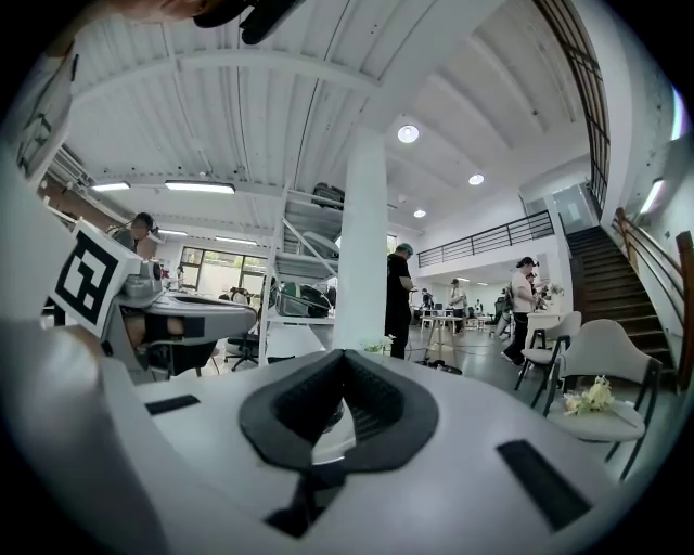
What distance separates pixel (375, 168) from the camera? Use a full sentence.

The depth of pixel (375, 168) is 111.4 centimetres.

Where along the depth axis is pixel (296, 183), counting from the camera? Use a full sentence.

The scene depth at pixel (296, 183) is 238.0 centimetres.

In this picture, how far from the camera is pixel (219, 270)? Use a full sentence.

From the lens, pixel (219, 270) is about 435.3 centimetres away.

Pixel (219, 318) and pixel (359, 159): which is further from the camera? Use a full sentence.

Of pixel (219, 318) and pixel (359, 159), the one farther from the camera is pixel (359, 159).

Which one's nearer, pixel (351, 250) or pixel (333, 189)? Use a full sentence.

Measured from the camera, the closer of pixel (351, 250) and pixel (333, 189) is pixel (351, 250).

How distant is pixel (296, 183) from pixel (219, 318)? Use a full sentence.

Taking depth into account, pixel (219, 318) and pixel (296, 183) are 277.3 centimetres apart.

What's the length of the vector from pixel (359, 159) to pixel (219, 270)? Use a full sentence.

As the crow flies, pixel (359, 159) to pixel (219, 270) is 523.7 centimetres.

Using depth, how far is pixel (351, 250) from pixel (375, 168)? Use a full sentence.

Pixel (351, 250) and pixel (375, 168) are 70.6 centimetres apart.

